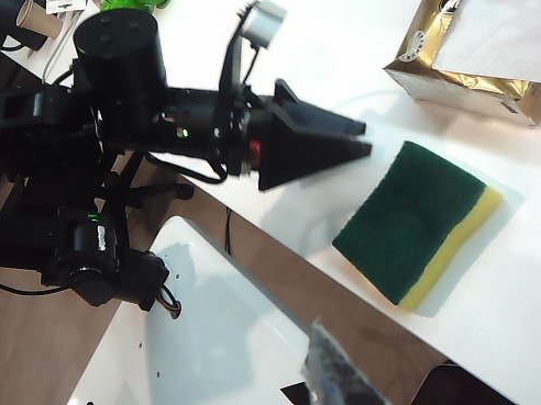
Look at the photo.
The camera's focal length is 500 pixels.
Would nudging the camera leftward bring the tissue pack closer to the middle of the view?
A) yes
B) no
B
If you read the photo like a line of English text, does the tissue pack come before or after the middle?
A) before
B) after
B
